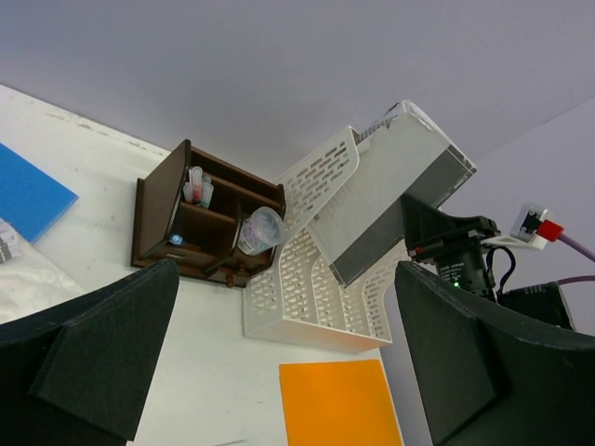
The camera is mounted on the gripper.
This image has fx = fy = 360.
Between the spot at (323, 347) and the spot at (244, 233), the nearer to the camera turns out to be the spot at (244, 233).
The Euclidean distance from the spot at (452, 112) to the spot at (482, 351) measures 72 cm.
The camera is separated from the spot at (196, 137) by 62 cm.
Seen from the camera, the spot at (310, 338) lies at a depth of 64 cm.
Measured from the camera, the spot at (482, 351) is 8 cm away.
The spot at (7, 153) sits 43 cm from the camera.
The distance from the spot at (323, 347) to the spot at (244, 233) is 31 cm.
The spot at (452, 112) has a depth from the camera of 70 cm.
